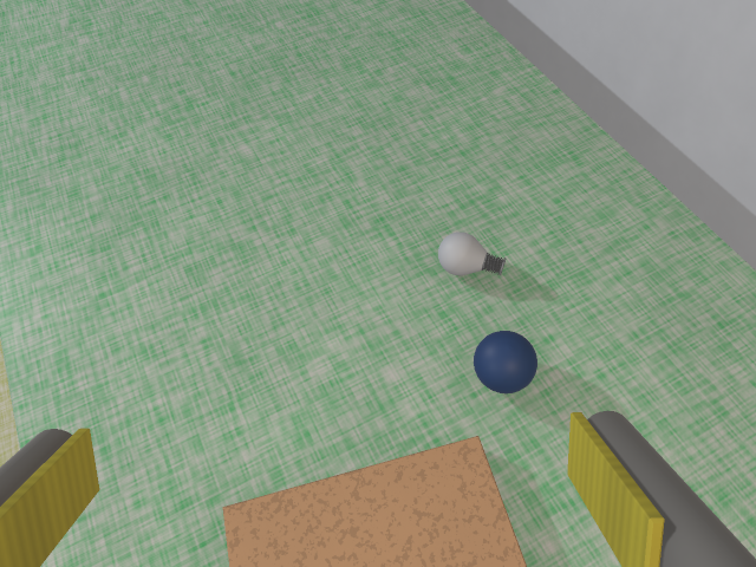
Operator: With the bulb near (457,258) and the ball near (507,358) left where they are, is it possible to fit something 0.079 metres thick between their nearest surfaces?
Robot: Nope.
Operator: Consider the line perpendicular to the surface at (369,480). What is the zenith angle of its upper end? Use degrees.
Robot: 0 deg.
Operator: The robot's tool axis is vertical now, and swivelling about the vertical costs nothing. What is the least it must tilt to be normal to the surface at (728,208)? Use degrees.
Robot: 90 deg.
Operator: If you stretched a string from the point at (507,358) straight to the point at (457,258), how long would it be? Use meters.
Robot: 0.087 metres.
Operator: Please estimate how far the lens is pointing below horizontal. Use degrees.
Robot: 57 deg.
